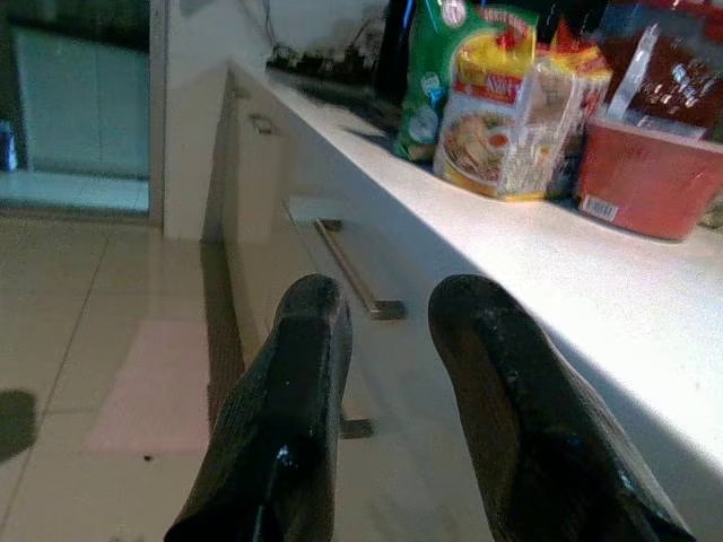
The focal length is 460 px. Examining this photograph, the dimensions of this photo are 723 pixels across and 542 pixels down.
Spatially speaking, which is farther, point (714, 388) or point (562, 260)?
point (562, 260)

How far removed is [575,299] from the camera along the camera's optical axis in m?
0.25

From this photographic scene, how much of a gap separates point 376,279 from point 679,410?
26.6cm

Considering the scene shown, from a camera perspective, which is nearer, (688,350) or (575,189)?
(688,350)

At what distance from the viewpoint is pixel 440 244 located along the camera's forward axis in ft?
0.99

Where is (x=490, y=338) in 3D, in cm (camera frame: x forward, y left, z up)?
(7.4, -2.1, -1.2)

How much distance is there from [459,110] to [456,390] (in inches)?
15.10

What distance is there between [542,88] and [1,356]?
128.0 centimetres

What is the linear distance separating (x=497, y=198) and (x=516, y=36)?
0.14 m

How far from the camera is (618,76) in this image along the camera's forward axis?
0.47 m

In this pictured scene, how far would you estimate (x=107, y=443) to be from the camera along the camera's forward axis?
0.94 meters

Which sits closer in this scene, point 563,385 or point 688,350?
point 563,385

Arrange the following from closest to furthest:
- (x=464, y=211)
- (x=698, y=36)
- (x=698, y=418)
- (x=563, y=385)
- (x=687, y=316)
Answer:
(x=563, y=385) < (x=698, y=418) < (x=687, y=316) < (x=464, y=211) < (x=698, y=36)

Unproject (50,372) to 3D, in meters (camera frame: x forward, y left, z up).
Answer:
(1.071, 0.732, -0.257)

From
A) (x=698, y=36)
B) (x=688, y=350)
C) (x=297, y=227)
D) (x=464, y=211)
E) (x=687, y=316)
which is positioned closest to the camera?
(x=688, y=350)

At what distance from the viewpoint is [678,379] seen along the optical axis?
0.19 meters

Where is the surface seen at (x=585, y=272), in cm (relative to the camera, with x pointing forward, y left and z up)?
(29.0, -14.3, -0.6)

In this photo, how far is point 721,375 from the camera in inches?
7.82

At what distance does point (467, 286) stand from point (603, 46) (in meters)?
0.52

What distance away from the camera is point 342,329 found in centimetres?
9.6

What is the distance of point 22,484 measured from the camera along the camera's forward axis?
83.4cm

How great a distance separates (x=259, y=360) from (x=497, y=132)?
1.258 feet

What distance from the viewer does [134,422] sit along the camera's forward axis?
0.99m
